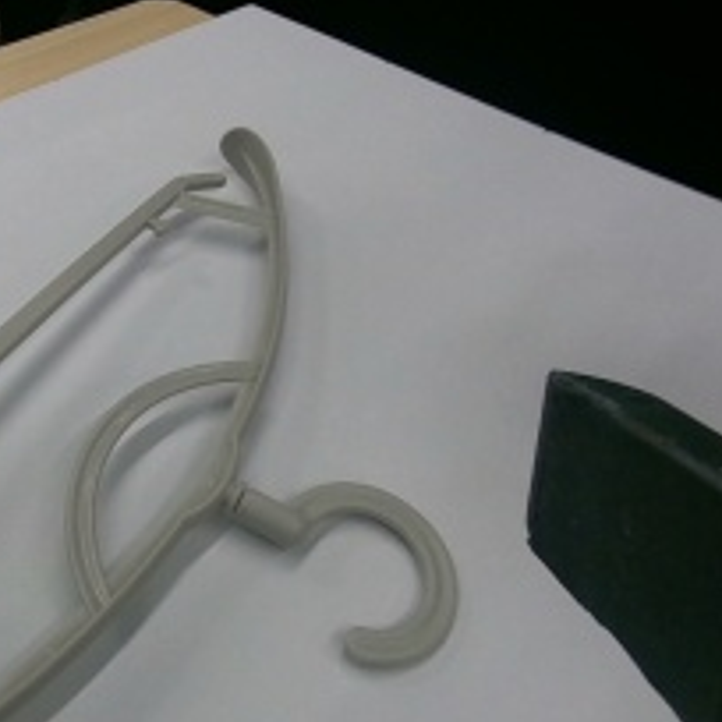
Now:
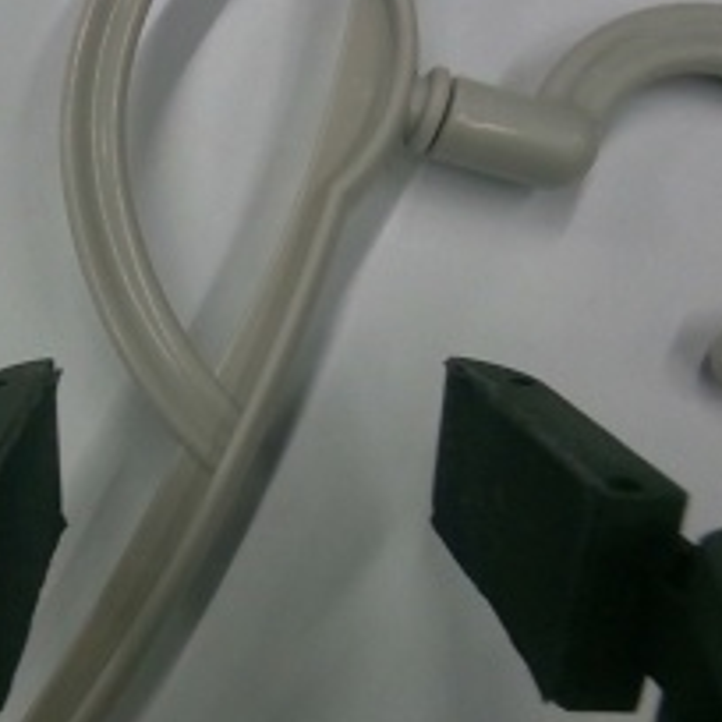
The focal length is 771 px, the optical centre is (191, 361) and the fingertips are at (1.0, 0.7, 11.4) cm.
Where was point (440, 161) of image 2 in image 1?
[239, 522]
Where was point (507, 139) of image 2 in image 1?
[267, 517]
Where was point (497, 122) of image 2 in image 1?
[263, 508]
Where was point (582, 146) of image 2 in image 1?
[300, 529]
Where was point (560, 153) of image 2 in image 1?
[291, 530]
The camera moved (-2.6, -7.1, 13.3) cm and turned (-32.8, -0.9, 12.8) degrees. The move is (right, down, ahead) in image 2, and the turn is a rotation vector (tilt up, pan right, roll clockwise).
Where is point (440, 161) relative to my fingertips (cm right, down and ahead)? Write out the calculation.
In image 1: (239, 522)
Lens distortion: small
With the camera's turn undone = (239, 522) rotated by (32.8, 0.9, -12.8) degrees = (238, 51)
Parallax in x = 238 - 440 = -202 px
Pixels from centre = 238 - 191 = 47 px
Depth = (focal length * move right - pixels from centre * move ahead) / parallax = (771 * (-2.6) - 47 * 13.3) / (-202) = (-2004.6 - 625.1) / (-202) = -2629.7 / (-202) = 13.0 cm
Right of the camera = (x - centre x) * depth / focal length = (440 - 191) * 13.0 / 771 = 4.2 cm
Down from the camera = (y - centre y) * depth / focal length = (161 - 361) * 13.0 / 771 = -3.4 cm
Offset = (right, down, depth) - fingertips = (4.2, -3.4, 13.0) - (1.0, 0.7, 11.4) = (3.2, -4.1, 1.6) cm
Between the fingers? no
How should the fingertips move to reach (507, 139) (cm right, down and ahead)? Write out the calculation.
In image 1: (267, 517)
Lens distortion: small
With the camera's turn undone = (267, 517) rotated by (32.8, 0.9, -12.8) degrees = (267, 39)
Parallax in x = 267 - 507 = -240 px
Pixels from centre = 267 - 191 = 76 px
Depth = (focal length * move right - pixels from centre * move ahead) / parallax = (771 * (-2.6) - 76 * 13.3) / (-240) = (-2004.6 - 1010.8) / (-240) = -3015.4 / (-240) = 12.6 cm
Right of the camera = (x - centre x) * depth / focal length = (507 - 191) * 12.6 / 771 = 5.2 cm
Down from the camera = (y - centre y) * depth / focal length = (139 - 361) * 12.6 / 771 = -3.6 cm
Offset = (right, down, depth) - fingertips = (5.2, -3.6, 12.6) - (1.0, 0.7, 11.4) = (4.2, -4.3, 1.2) cm
Between the fingers? no
